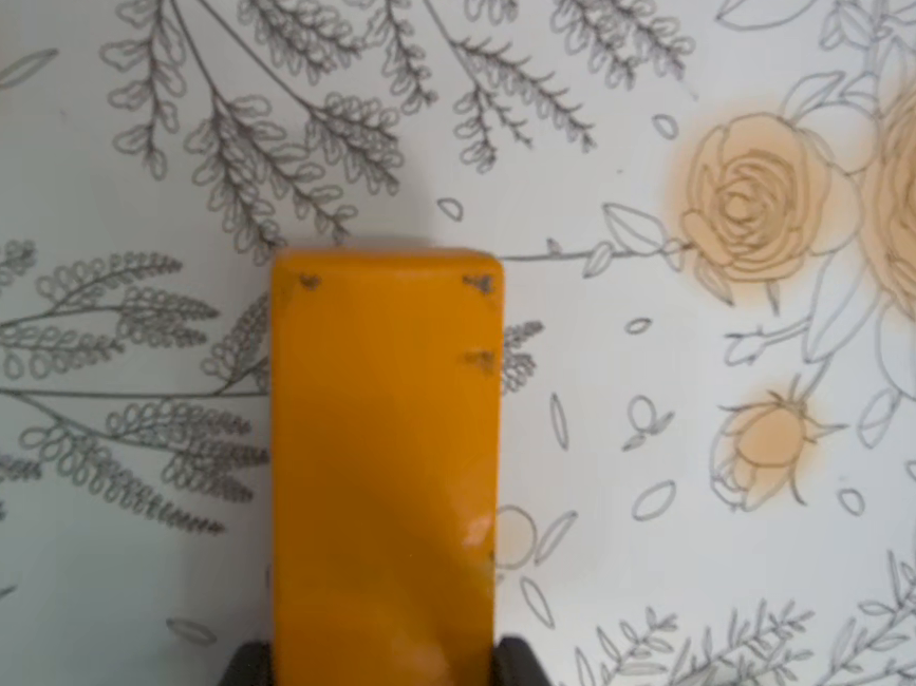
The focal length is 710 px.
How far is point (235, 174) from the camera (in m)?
0.10
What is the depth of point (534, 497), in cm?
11.1
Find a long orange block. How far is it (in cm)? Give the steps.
Location: (385, 440)
Opposite edges: (274, 579), (492, 579)
Size in pixels = 492 - 274 = 218 px
True size ≈ 2.6 cm
Distance from the camera = focal length * true size / size in pixels = 710 * 2.6 / 218 = 8.5 cm
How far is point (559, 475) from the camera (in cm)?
11.2
